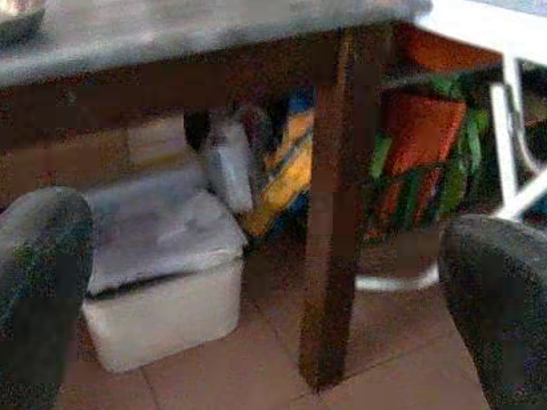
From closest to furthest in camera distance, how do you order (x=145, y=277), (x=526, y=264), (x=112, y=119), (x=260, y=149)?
1. (x=526, y=264)
2. (x=112, y=119)
3. (x=145, y=277)
4. (x=260, y=149)

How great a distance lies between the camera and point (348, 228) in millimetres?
828

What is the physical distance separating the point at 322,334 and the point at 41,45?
0.662 m

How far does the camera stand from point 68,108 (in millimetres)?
518

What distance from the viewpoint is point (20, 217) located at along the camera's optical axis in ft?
0.269

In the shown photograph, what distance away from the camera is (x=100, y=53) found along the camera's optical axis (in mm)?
490

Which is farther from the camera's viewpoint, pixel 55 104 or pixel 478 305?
pixel 55 104

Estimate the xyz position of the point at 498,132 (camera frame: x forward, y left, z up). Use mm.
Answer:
(879, -355, 115)

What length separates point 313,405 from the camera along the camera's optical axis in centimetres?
100.9

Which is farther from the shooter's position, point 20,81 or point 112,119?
point 112,119

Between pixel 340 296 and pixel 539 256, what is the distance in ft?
2.768

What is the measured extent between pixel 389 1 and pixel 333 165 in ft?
0.732

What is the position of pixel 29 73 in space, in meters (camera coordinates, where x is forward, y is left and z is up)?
(0.469, 0.220, 0.118)

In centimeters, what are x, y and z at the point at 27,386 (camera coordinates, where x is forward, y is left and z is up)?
(7.1, 3.3, -2.5)

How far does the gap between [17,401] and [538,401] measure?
0.070 m

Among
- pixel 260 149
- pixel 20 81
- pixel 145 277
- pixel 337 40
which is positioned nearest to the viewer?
pixel 20 81

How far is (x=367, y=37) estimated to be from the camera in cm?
64.8

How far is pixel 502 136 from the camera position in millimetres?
880

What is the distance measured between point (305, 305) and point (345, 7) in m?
0.534

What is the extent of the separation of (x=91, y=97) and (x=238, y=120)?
2.224 feet

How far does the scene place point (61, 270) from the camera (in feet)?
0.269

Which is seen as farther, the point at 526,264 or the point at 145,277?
the point at 145,277

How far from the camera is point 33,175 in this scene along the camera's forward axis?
1.024 meters
